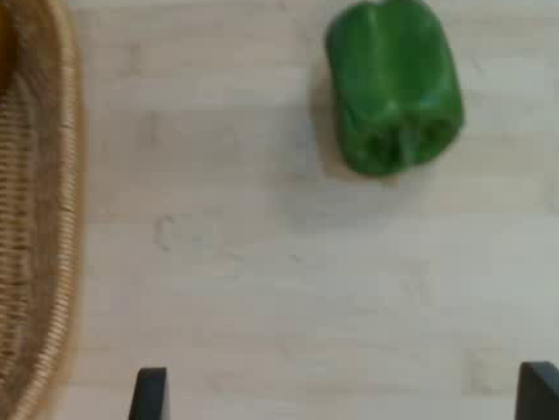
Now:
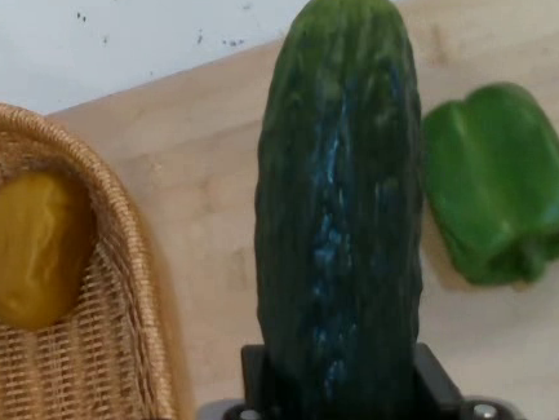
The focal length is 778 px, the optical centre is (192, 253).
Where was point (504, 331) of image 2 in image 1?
[366, 216]
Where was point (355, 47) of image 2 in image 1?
out of view
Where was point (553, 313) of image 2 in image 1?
[408, 208]
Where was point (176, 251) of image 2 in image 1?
[95, 101]
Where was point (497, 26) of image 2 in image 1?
out of view
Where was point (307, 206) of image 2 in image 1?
moved
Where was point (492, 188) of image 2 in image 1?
[388, 72]
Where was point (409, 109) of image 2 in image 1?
moved
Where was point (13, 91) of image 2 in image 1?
out of view
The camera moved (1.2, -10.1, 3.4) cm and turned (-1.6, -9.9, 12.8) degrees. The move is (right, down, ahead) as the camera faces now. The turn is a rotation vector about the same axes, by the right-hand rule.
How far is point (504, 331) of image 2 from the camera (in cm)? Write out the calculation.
Same point in image 1: (366, 216)
Lens distortion: small
Corrected for the turn = (366, 216) rotated by (1.6, 9.9, -12.8) degrees = (498, 136)
Parallax in y = 136 - 331 = -195 px
Pixels from centre = 136 - 253 = -117 px
Depth = (focal length × move down - pixels from centre × move ahead) / parallax = (778 × (-10.1) - (-117) × 3.4) / (-195) = (-7857.8 - (-397.8)) / (-195) = -7460 / (-195) = 38.3 cm
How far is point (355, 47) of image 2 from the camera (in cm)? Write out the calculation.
Same point in image 1: out of view, so can't triangulate
Depth by eye ≈ 13.9 cm
